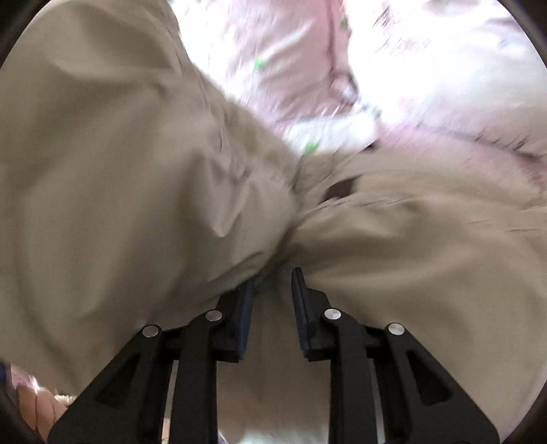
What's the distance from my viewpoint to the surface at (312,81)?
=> ~11.9 inches
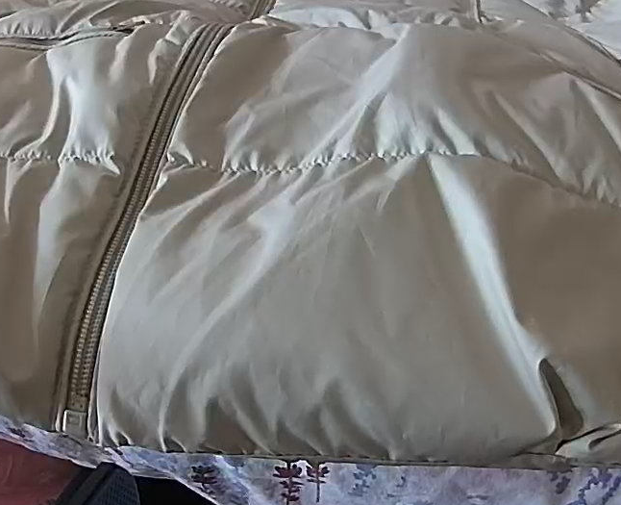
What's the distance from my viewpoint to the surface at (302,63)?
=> ~8.7 inches
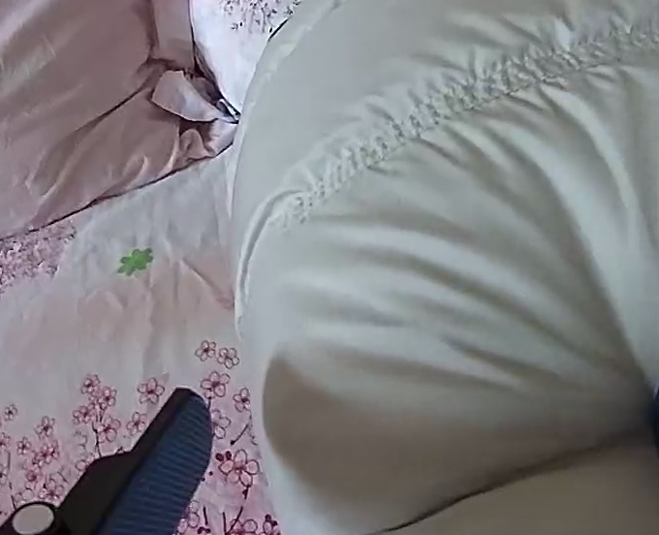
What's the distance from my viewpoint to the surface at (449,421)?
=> ~4.2 inches
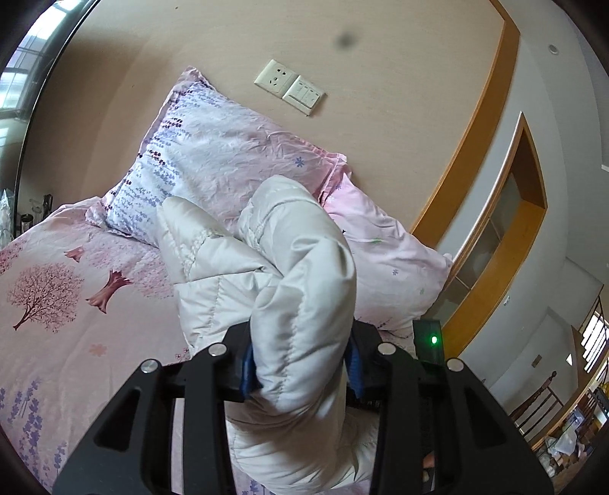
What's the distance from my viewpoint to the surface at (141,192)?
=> ~14.9 inches
